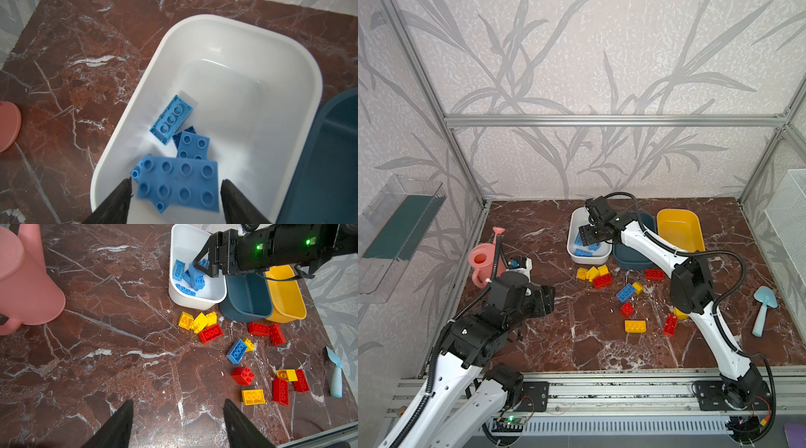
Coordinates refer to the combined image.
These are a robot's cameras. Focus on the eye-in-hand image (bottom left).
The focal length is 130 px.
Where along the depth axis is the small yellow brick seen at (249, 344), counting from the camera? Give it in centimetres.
36.6 cm, roughly.

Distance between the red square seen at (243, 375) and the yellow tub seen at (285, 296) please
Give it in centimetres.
About 41.6 cm apart.

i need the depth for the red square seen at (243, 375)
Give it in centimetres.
It's 31.4 cm away.

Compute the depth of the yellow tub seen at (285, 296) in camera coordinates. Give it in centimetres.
51.0 cm, roughly.

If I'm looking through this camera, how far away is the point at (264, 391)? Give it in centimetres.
Estimated at 36.8 cm.

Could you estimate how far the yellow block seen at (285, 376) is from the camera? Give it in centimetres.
The camera is 38.1 cm from the yellow block seen at (285, 376).

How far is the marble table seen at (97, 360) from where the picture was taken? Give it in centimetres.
I'd say 26.2 cm.

